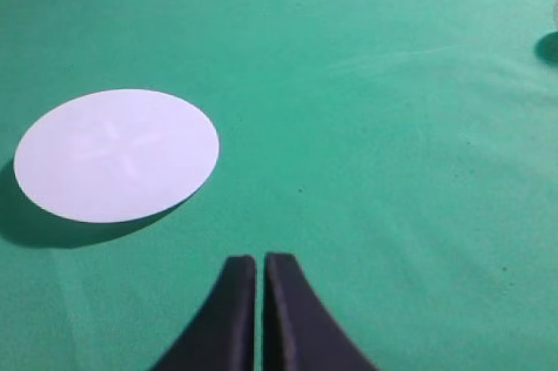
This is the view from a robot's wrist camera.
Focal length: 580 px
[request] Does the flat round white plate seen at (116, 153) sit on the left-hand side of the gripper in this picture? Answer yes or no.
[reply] Yes
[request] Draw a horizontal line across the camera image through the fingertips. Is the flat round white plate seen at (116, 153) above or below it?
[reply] Above
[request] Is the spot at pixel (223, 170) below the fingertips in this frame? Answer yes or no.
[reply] No
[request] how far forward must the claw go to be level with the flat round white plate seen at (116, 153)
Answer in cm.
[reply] 21.7
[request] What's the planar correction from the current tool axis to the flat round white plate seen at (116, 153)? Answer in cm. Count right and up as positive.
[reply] [-8.4, -5.3]
